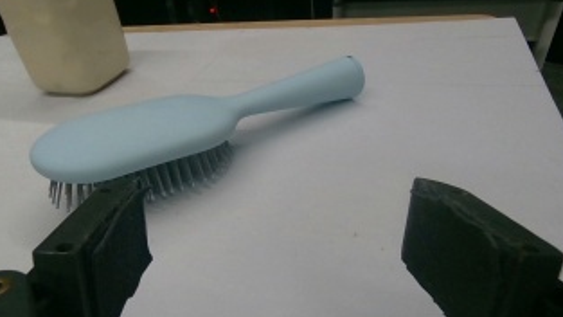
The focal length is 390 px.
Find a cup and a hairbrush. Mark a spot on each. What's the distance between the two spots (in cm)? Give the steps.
Cup: pixel (62, 31), depth ≈ 32.7 cm
Hairbrush: pixel (160, 134), depth ≈ 21.0 cm
Offset across the image ≈ 15.1 cm
Depth offset = 32.7 - 21.0 = 11.7 cm
Total distance = √(offset across the image² + depth offset²) = √(15.1² + 11.7²) = 19.1 cm
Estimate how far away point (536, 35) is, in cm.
134.5
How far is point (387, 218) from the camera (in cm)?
19.2
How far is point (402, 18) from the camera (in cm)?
47.5
